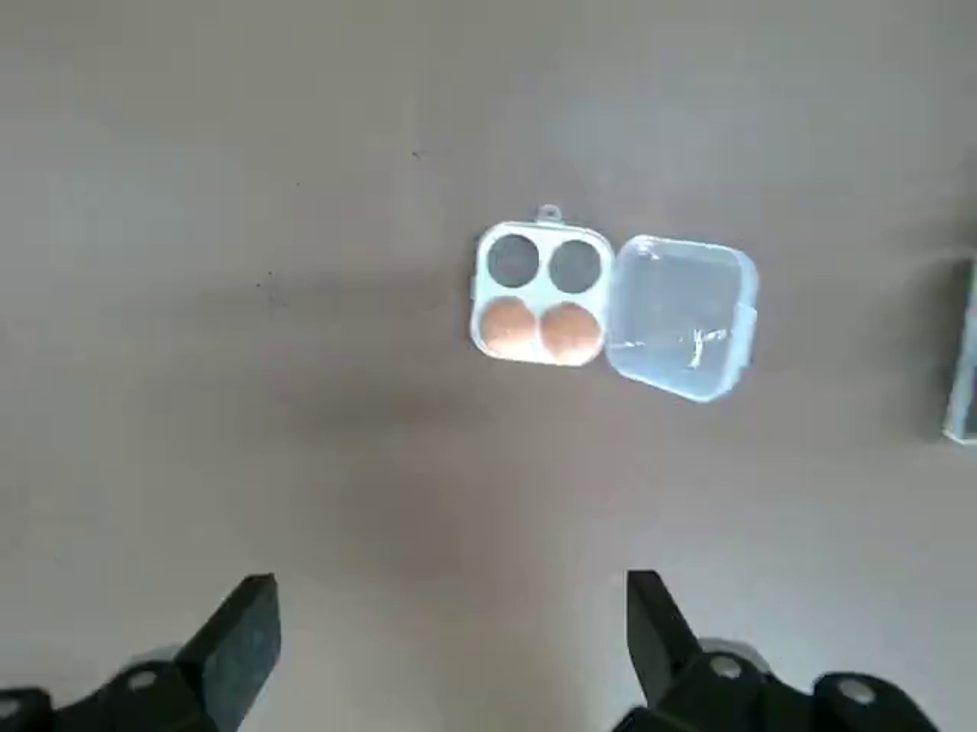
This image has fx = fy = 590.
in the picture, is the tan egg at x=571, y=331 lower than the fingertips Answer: No
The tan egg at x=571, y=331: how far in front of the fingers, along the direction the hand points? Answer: 29.3 centimeters
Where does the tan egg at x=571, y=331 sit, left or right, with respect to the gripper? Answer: Right
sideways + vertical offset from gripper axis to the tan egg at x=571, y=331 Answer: Right by 6.8 centimeters, up by 4.9 centimeters
